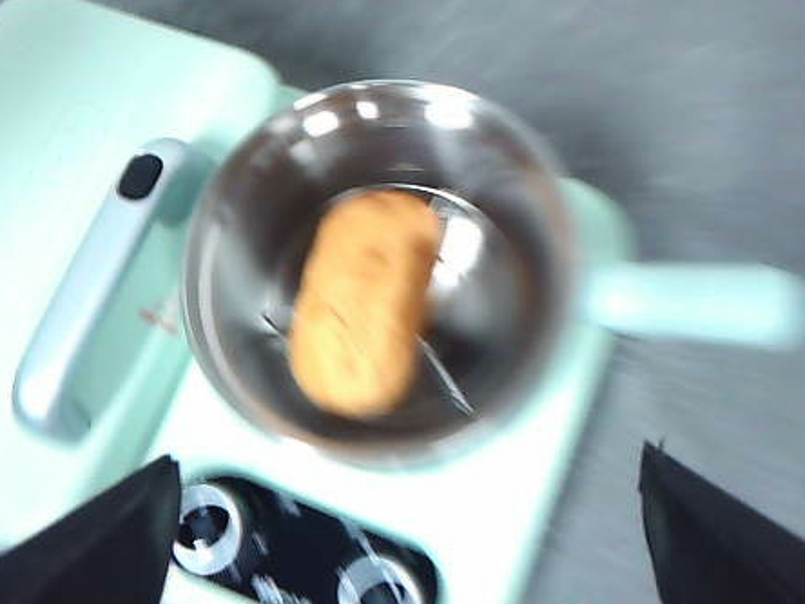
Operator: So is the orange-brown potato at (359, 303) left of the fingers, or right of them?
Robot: That's left.
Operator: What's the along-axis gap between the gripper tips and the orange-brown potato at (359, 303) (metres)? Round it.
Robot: 0.18 m along the approach axis.
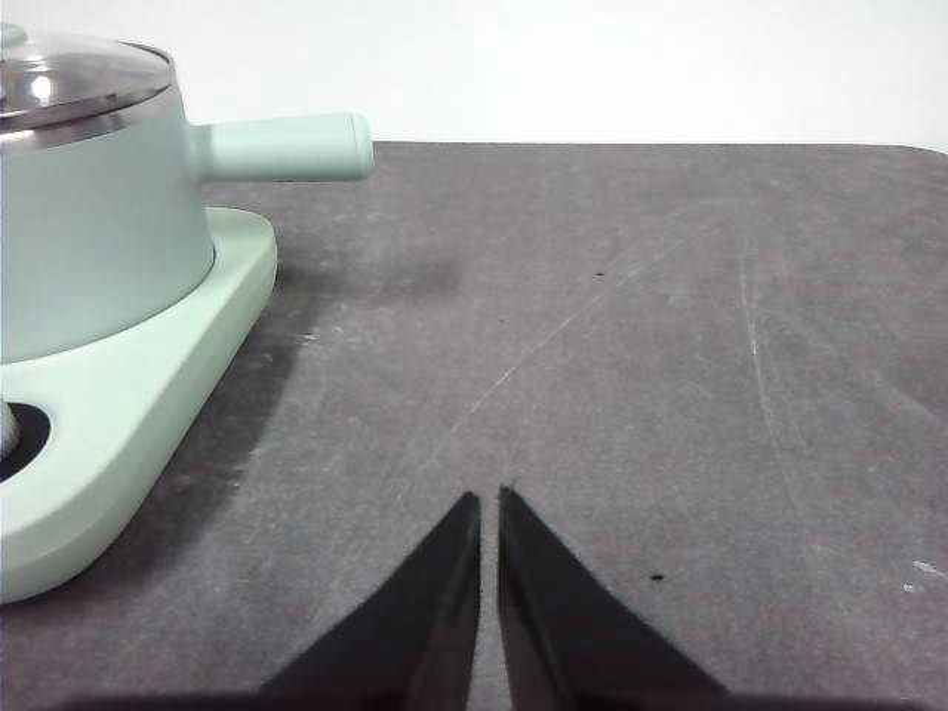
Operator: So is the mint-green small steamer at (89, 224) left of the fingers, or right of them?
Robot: That's left.
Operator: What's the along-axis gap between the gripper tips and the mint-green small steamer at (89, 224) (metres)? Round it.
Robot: 0.15 m along the approach axis.
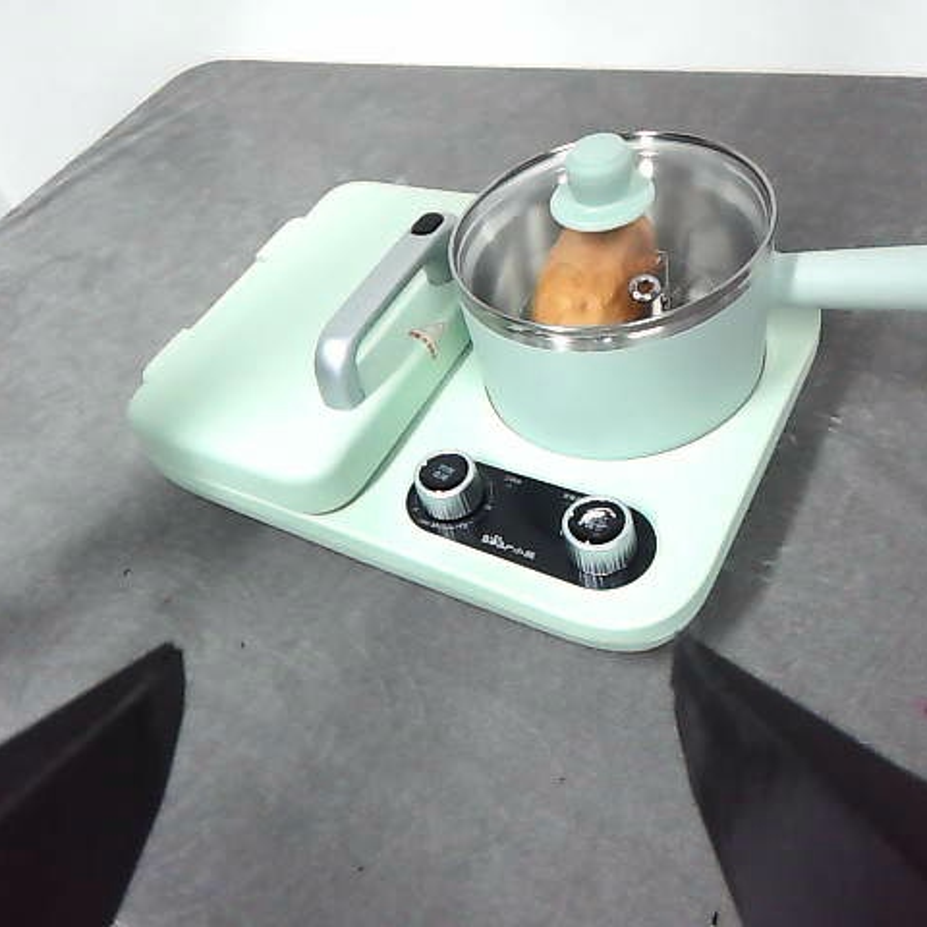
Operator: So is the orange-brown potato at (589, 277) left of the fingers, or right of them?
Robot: That's right.
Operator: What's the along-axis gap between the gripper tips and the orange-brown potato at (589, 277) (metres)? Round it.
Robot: 0.32 m along the approach axis.
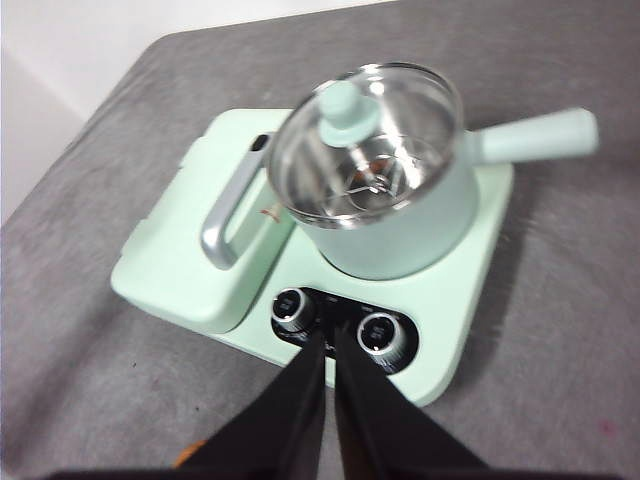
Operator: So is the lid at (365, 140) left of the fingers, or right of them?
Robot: That's right.
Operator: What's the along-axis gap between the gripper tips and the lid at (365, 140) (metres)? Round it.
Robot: 0.23 m along the approach axis.
